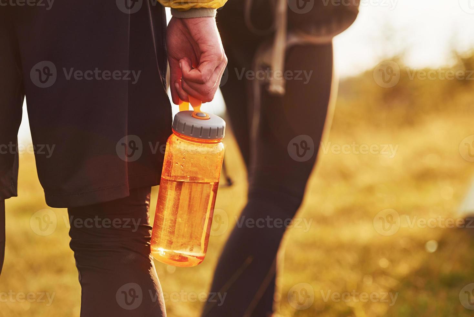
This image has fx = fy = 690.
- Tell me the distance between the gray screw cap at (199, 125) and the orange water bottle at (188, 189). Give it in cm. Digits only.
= 11.6
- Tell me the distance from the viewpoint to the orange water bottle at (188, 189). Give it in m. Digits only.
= 0.978
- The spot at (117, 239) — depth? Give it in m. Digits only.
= 0.867
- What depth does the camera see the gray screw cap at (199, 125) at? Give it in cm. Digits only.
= 90.3
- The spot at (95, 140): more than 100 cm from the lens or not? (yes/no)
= No.
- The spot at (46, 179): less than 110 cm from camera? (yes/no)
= Yes.
